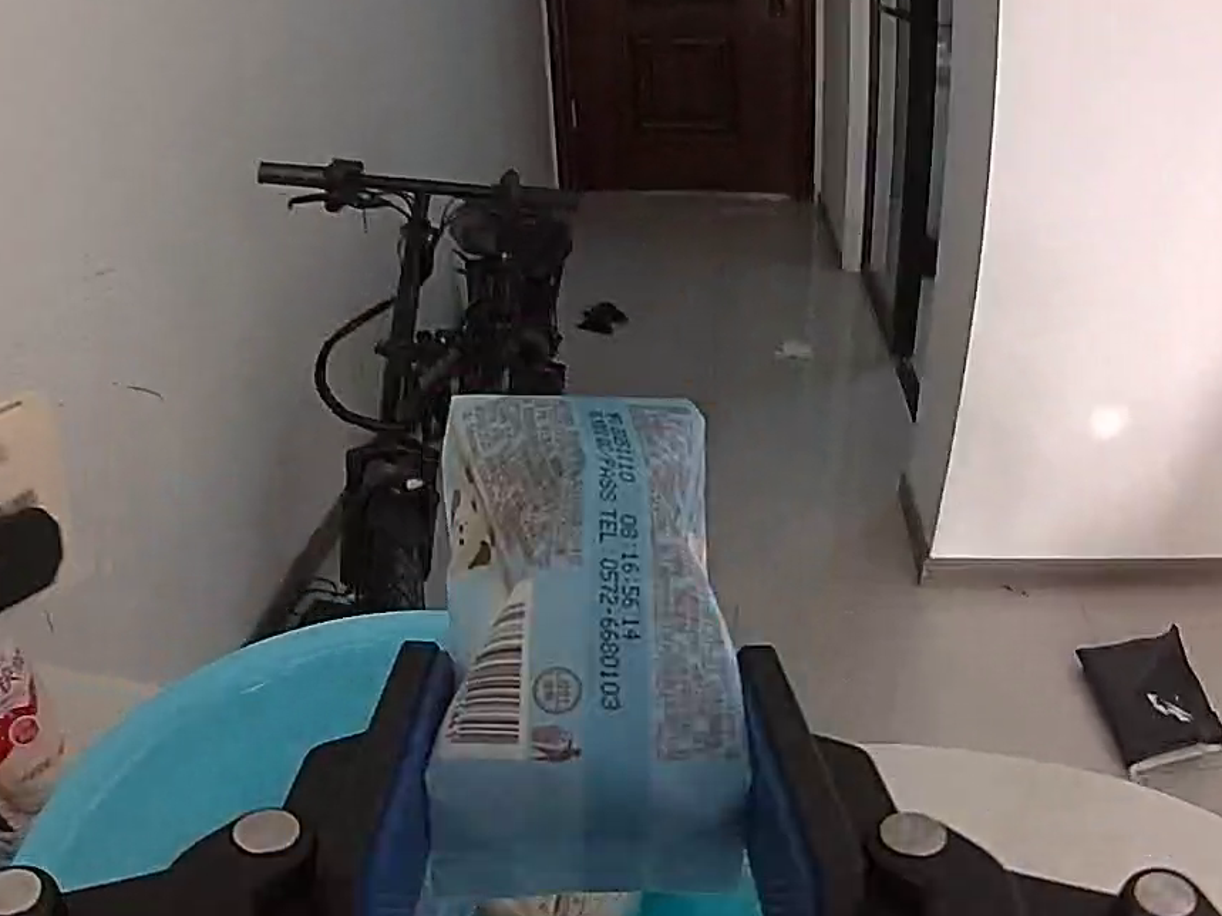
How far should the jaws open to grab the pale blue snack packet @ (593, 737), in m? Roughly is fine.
0.04 meters
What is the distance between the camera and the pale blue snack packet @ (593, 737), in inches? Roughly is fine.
4 inches
